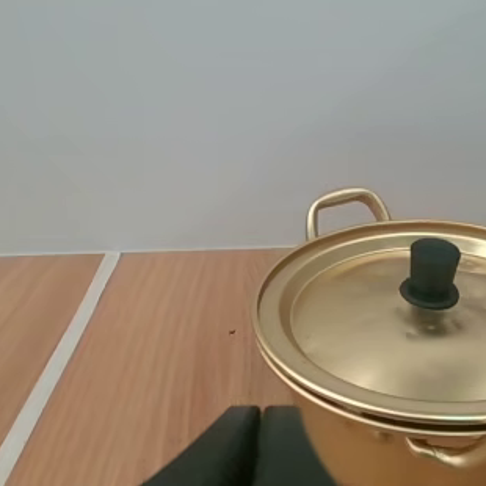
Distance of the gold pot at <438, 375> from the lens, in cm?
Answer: 24.6cm
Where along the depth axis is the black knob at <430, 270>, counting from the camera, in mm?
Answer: 274mm
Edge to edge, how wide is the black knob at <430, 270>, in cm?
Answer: 2.1cm
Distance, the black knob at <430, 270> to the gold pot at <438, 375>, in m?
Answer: 0.052m
